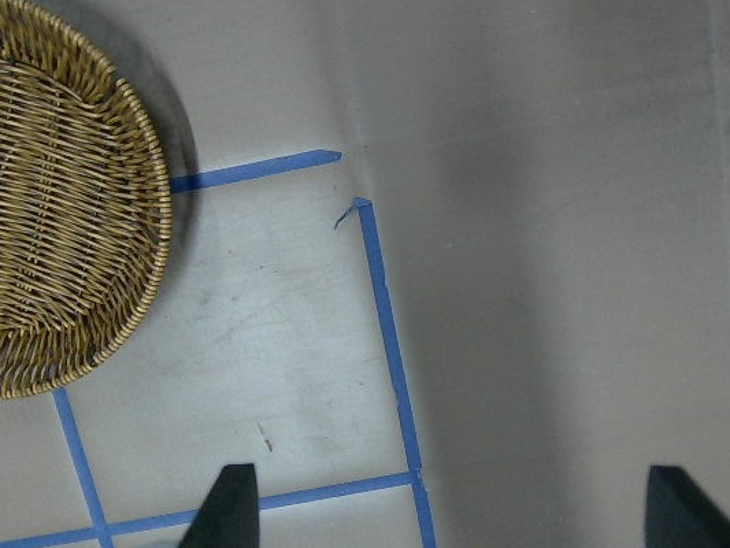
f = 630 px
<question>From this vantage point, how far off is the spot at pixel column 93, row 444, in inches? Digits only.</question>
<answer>18.0</answer>
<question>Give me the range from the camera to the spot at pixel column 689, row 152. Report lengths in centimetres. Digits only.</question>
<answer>40.7</answer>
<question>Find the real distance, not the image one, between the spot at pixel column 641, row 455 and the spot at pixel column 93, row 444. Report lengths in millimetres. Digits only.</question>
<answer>392</answer>
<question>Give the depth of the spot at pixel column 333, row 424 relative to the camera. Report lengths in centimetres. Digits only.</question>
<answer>45.0</answer>
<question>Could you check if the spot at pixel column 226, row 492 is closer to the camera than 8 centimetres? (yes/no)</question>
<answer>no</answer>
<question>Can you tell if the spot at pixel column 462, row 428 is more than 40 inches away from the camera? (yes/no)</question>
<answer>no</answer>
